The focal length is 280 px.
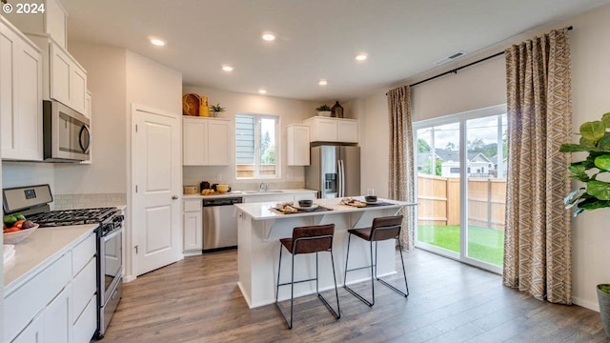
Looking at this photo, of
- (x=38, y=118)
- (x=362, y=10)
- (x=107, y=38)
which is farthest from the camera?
(x=107, y=38)

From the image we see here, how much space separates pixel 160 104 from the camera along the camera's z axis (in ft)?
12.7

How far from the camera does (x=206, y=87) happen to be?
4961mm

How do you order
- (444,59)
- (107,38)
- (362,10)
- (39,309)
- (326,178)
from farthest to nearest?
(326,178) > (444,59) > (107,38) > (362,10) > (39,309)

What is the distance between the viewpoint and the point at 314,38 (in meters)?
3.12

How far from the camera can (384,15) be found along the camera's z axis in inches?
104

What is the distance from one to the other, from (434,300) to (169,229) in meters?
3.53

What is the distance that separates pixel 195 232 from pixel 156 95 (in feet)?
6.96

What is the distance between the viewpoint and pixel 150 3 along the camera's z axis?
2465mm

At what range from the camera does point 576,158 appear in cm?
271

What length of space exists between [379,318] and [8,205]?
324cm

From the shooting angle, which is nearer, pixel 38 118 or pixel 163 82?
pixel 38 118

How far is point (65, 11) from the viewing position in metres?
2.58

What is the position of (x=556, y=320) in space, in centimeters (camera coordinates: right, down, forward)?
(228, 135, 250)

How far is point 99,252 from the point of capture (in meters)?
2.21

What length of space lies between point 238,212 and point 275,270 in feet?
2.52

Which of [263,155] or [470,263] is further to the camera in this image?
[263,155]

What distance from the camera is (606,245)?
2.58 metres

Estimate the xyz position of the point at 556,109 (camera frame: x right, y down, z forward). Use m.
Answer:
(2.50, -0.62, 2.74)

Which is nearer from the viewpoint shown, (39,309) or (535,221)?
(39,309)

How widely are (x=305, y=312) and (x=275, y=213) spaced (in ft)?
3.29

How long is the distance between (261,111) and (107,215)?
3.54 metres

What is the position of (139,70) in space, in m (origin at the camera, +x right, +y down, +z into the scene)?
(-2.15, -1.31, 3.57)
